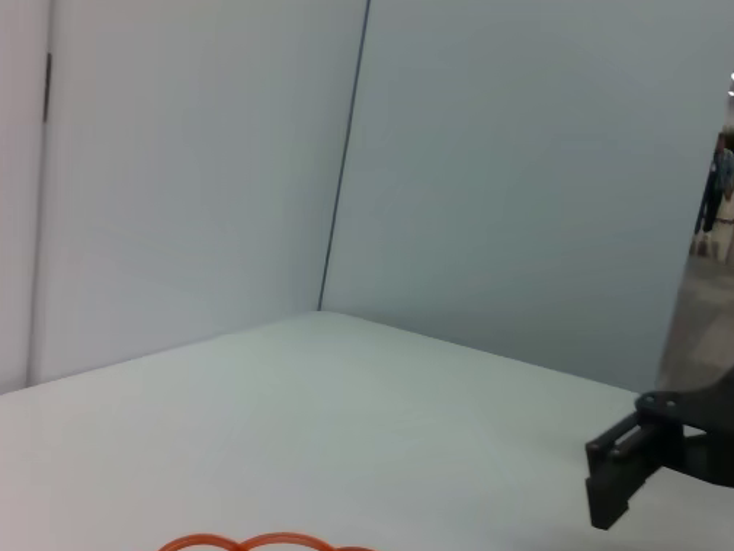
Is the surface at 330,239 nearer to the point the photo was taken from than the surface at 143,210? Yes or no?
no
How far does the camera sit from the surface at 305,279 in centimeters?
~88.7 centimetres
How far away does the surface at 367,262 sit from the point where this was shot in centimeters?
~92.7 centimetres
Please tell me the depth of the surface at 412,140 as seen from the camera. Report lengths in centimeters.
~90.2 centimetres
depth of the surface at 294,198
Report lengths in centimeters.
~83.0 centimetres
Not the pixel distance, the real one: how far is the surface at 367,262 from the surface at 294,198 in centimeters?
~13.2 centimetres
